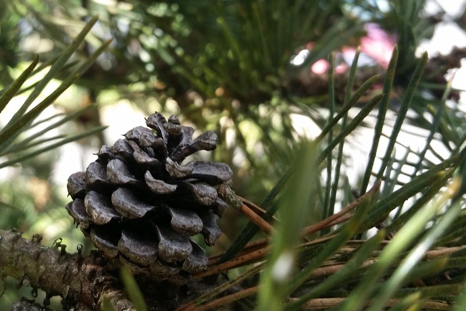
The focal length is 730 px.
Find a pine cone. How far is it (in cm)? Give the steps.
Position in the image: (152, 199)
Edge pixels: (113, 258), (206, 131)
Span in pixels = sqrt((206 - 113)^2 + (258 - 131)^2) = 157 px
Actual span ≈ 4.0 cm
Depth = focal length * actual span / span in pixels = 730 * 4.0 / 157 = 18.6 cm
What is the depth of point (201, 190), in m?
0.184
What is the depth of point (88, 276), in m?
0.184
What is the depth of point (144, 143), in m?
0.190
